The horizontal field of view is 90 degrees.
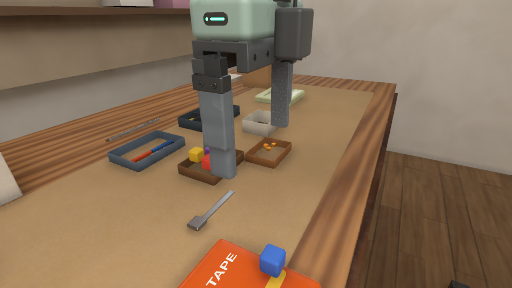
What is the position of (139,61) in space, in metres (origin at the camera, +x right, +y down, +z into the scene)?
(-0.926, -0.656, 2.041)

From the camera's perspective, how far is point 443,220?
5.377 ft

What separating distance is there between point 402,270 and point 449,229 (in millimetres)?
509

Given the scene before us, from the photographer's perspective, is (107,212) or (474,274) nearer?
(107,212)

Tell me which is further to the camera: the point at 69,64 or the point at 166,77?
the point at 166,77

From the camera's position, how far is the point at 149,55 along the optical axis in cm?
211.0

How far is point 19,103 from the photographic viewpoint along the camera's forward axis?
1629 millimetres

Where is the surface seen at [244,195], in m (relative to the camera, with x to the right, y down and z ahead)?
(-0.029, 0.130, 0.647)

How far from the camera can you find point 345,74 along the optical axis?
238.2 cm

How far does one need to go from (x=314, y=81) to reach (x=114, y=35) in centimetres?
144.7

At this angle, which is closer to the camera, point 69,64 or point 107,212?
point 107,212

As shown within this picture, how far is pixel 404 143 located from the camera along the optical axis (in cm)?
237.4

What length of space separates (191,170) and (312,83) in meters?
1.22

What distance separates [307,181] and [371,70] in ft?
6.38

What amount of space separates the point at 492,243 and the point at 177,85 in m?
2.82

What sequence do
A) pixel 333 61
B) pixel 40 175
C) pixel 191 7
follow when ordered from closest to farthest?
pixel 191 7, pixel 40 175, pixel 333 61

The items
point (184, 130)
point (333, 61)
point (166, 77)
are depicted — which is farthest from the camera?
point (166, 77)

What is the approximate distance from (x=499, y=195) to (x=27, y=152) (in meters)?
2.74

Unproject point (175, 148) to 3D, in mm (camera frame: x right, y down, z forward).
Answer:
(-269, 15, 859)

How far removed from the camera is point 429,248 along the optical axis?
1.45 m

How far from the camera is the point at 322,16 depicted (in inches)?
89.75

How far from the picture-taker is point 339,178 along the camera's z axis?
0.71 meters

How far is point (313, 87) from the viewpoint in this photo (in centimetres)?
158.0
